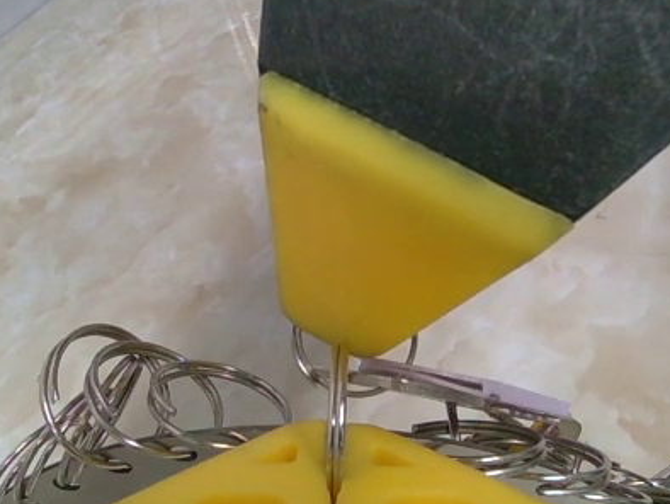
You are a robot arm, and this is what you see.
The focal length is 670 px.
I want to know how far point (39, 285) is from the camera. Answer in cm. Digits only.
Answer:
33.4
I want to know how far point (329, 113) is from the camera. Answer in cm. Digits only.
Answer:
6.9
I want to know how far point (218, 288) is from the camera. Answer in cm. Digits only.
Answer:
30.5
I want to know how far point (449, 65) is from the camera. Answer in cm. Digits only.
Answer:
6.4
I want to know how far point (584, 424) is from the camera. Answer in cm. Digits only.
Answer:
22.7
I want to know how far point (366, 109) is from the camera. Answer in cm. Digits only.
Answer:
6.8
